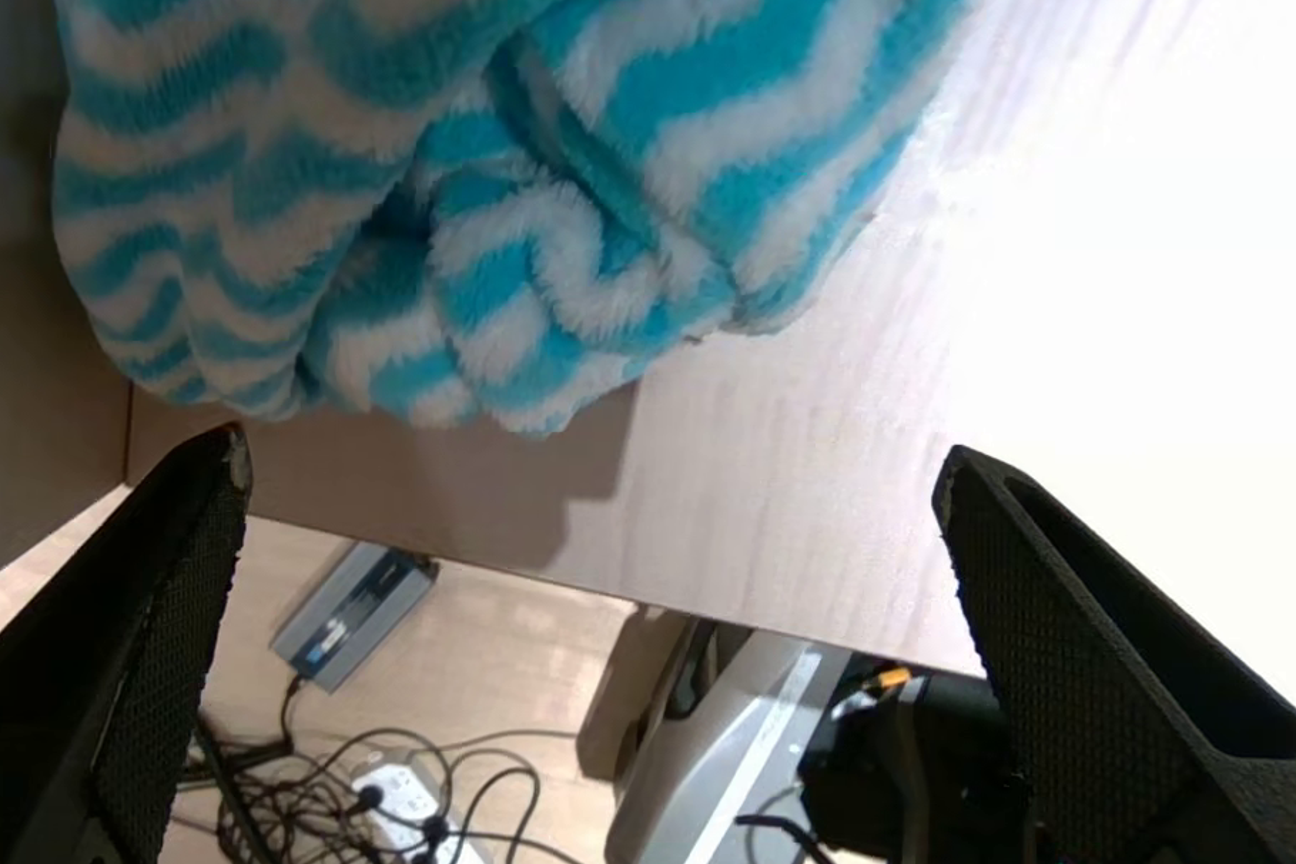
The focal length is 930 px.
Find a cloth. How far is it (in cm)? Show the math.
Location: (434, 187)
Opposite edges: (54, 206), (864, 206)
Apparent span = 864 − 54 = 810 px
Physical span ≈ 13.3 cm
Depth = focal length × physical span ÷ apparent span = 930 × 13.3 ÷ 810 = 15.3 cm
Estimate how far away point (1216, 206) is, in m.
0.23
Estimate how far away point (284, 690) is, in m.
1.16
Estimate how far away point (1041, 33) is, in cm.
21.7
